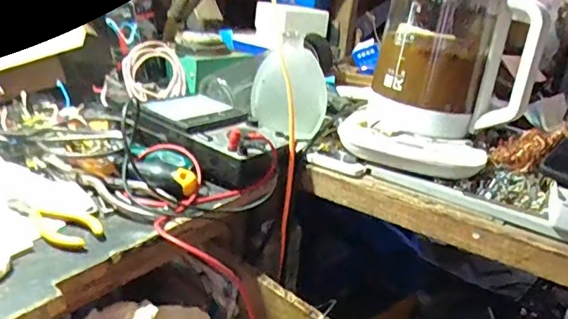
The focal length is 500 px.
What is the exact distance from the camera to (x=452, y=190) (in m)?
0.519

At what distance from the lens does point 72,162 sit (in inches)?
19.64

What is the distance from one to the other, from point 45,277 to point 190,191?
15.6cm

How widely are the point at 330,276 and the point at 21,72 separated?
56.8 cm

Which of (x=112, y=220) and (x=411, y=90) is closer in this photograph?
(x=112, y=220)

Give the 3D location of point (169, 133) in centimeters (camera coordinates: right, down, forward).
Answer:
(-12.5, -2.8, 54.4)

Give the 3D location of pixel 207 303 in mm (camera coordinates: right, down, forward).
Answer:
(-83, 156, 540)

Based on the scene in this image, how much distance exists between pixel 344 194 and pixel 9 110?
39.5cm

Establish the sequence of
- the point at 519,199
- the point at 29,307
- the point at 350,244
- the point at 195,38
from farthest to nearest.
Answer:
1. the point at 350,244
2. the point at 195,38
3. the point at 519,199
4. the point at 29,307

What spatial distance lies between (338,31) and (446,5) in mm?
566

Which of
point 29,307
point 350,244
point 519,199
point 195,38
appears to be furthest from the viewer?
point 350,244

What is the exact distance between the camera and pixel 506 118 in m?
0.577

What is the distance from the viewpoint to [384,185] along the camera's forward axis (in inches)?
21.48

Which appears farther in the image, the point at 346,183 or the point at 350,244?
the point at 350,244

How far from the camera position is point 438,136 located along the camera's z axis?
0.592m

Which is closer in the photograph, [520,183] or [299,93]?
[520,183]

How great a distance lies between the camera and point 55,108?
59.4 centimetres

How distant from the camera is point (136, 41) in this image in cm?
69.7

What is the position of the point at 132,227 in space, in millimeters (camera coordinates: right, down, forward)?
(-135, 60, 444)

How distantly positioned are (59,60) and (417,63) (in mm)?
462

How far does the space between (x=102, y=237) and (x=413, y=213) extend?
1.000 ft

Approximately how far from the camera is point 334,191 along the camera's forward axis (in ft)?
1.868

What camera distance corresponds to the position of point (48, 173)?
501 millimetres
